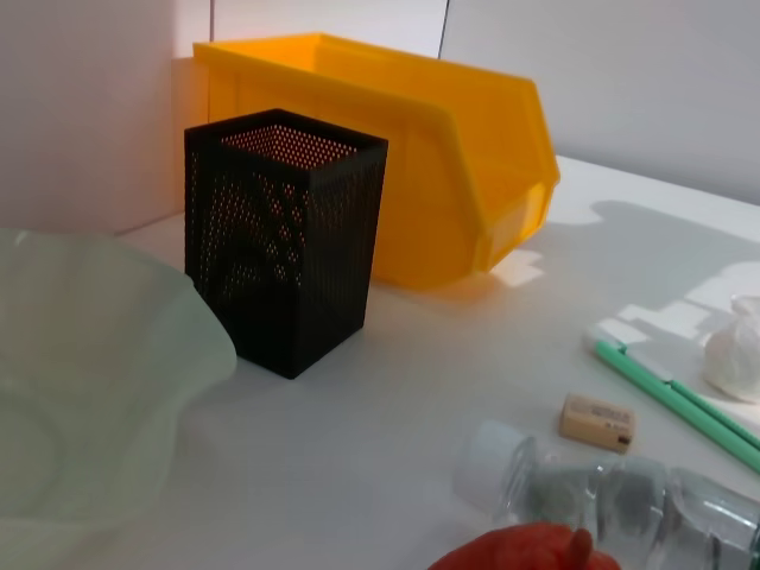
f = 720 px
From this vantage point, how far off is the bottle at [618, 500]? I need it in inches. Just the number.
9.7

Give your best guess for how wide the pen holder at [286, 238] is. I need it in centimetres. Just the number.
9.9

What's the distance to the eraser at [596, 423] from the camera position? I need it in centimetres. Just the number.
33.7

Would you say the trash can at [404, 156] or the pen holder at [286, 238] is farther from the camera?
trash can

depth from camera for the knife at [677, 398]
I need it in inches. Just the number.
14.5

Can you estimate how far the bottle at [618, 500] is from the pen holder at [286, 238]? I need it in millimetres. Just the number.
175

